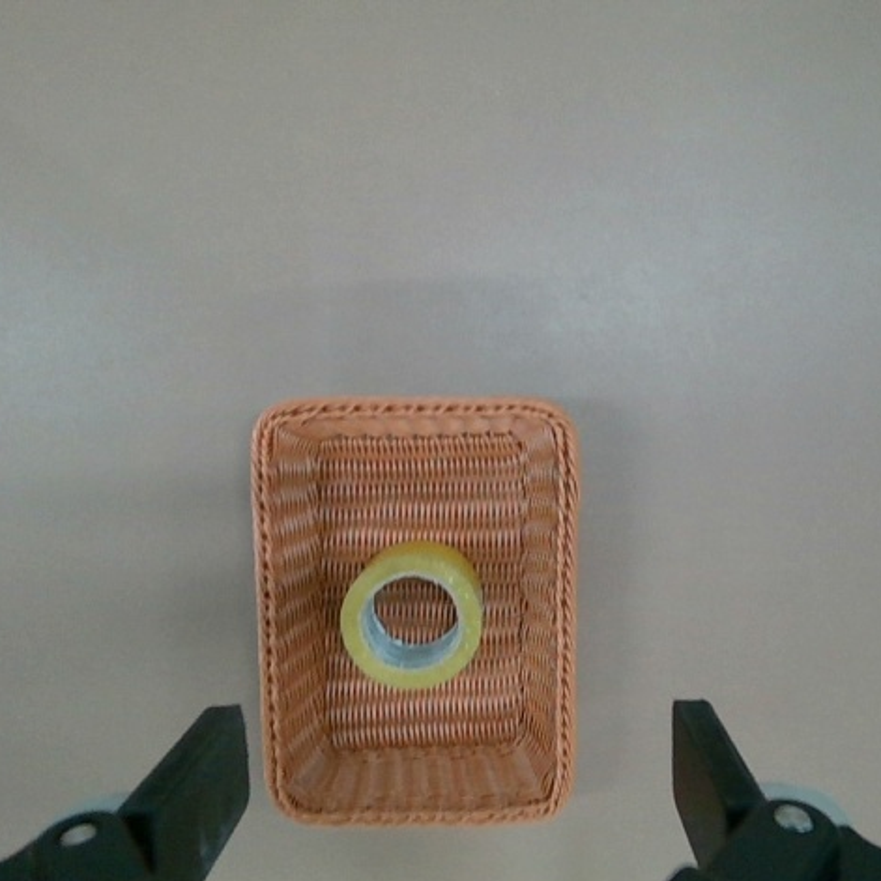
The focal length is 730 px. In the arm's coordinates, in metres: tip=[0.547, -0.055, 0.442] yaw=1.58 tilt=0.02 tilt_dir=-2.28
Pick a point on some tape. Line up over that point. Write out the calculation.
Tape: pixel (361, 625)
Spot straight below the gripper: (499, 471)
Gap right in the image ~ -0.110 m
Gap up in the image ~ -0.117 m
Image right, in the arm's axes = (cos(yaw), sin(yaw)) = (cos(1.58), sin(1.58)) = (-0.009, 1.000)
Image up, in the arm's axes = (-sin(yaw), cos(yaw)) = (-1.000, -0.009)
Move = gap right * image right + gap up * image up = -0.110 * (-0.009, 1.000) + (-0.117) * (-1.000, -0.009) = (0.118, -0.109) m
Target = tip + move = (0.547, -0.055) + (0.118, -0.109) = (0.665, -0.164) m
Distance to move = sqrt(0.118**2 + (-0.109)**2) = 0.161 m
Lined up before moving (within 0.02 m)? 0.161 >= 0.02, so no
